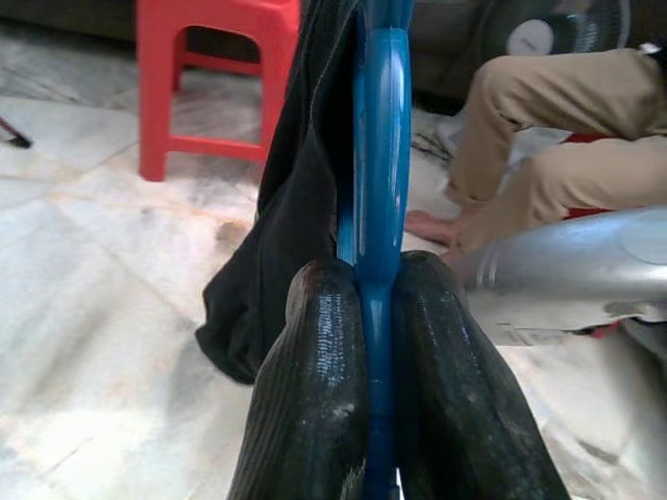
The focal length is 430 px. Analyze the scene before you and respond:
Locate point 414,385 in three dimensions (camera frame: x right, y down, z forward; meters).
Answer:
(0.012, 0.021, 0.064)

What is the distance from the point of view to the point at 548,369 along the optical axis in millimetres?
1091

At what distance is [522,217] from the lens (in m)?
0.82

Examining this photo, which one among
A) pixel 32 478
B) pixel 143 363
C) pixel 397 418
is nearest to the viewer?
pixel 397 418

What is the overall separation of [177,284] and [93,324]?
0.17 m

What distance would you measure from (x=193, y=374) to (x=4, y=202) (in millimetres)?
542

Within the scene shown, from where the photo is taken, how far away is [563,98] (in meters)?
0.85

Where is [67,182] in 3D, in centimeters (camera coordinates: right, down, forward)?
(-59.1, -15.0, 92.4)

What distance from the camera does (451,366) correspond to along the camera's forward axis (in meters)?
0.06

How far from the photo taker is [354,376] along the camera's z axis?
6.0 centimetres

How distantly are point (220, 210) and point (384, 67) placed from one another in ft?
3.14

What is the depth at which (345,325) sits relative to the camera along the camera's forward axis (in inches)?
2.60

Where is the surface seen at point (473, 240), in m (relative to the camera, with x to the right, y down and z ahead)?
(0.305, -0.023, 0.936)

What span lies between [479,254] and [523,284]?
0.05 metres

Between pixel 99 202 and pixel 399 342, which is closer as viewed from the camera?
pixel 399 342

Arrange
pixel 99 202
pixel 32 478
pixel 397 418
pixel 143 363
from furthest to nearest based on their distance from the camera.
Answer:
1. pixel 99 202
2. pixel 143 363
3. pixel 32 478
4. pixel 397 418

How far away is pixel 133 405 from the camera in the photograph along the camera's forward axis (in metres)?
0.73

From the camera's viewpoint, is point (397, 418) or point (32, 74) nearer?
point (397, 418)

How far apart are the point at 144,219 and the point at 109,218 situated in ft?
0.23

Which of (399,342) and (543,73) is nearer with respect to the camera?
(399,342)

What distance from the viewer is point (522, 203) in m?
0.82

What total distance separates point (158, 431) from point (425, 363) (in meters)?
0.78

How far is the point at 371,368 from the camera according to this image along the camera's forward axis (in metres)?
0.07
